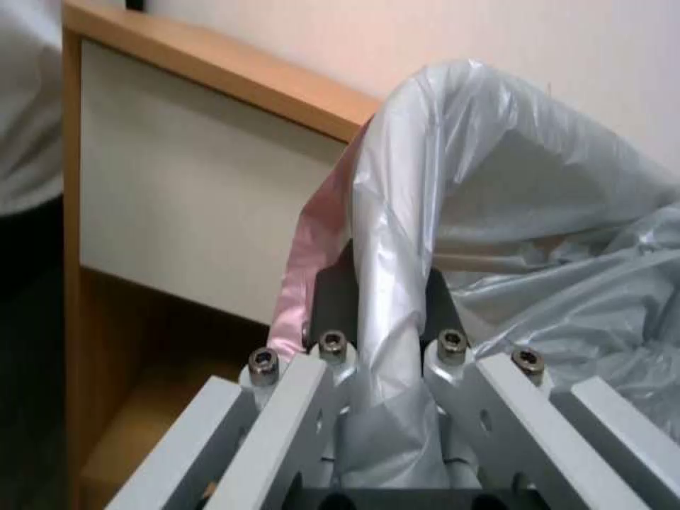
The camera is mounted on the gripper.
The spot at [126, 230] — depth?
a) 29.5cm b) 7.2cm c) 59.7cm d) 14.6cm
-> a
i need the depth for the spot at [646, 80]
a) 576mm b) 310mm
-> a
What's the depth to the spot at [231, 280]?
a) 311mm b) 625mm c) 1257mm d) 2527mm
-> a
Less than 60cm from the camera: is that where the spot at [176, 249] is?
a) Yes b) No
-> a
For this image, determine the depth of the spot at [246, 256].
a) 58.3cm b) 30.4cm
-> b
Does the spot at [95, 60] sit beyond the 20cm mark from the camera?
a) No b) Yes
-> b
